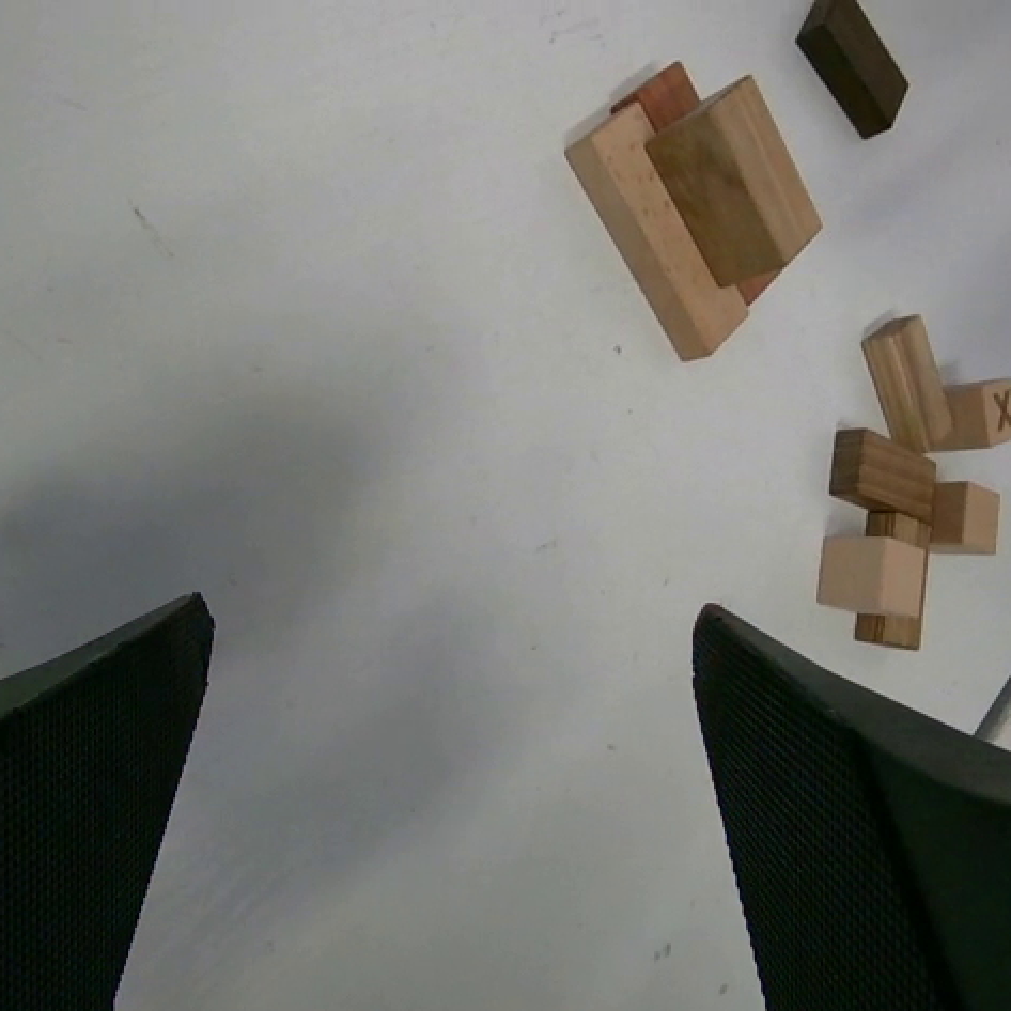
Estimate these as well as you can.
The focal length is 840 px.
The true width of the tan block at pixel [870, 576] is 42 millimeters.
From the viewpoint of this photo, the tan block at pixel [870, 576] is 343 millimeters away.
